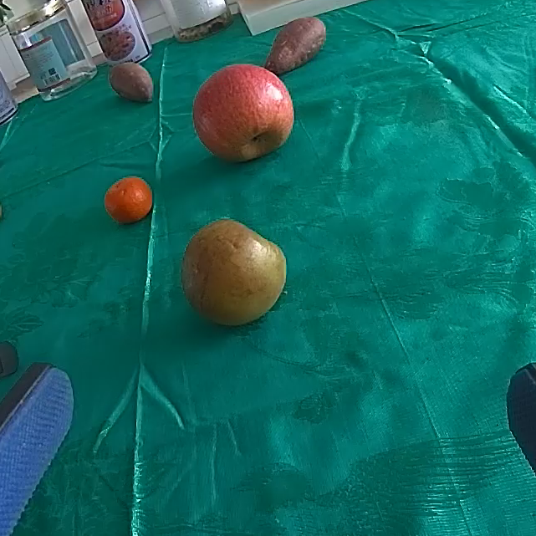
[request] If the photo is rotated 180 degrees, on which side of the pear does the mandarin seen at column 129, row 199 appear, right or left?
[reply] Right
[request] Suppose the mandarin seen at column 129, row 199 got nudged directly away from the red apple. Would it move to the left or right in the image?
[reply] Left
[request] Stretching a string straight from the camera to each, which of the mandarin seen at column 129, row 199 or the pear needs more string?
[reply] The mandarin
